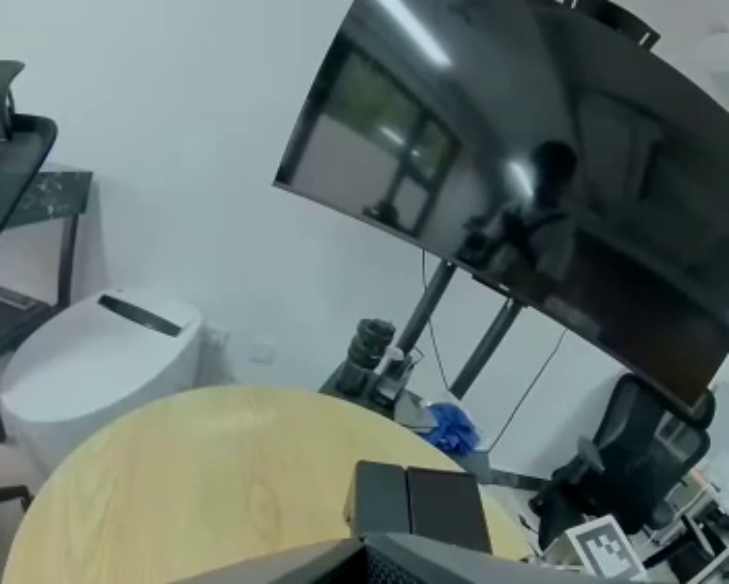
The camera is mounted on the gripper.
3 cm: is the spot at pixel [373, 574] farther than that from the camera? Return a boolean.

true

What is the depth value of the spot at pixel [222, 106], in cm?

85.6 cm

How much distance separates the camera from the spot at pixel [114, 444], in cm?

22.0 cm

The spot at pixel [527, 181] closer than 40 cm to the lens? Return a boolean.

false

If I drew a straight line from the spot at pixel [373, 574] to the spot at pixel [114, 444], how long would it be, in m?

0.283 m

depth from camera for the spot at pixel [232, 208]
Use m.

0.941 m

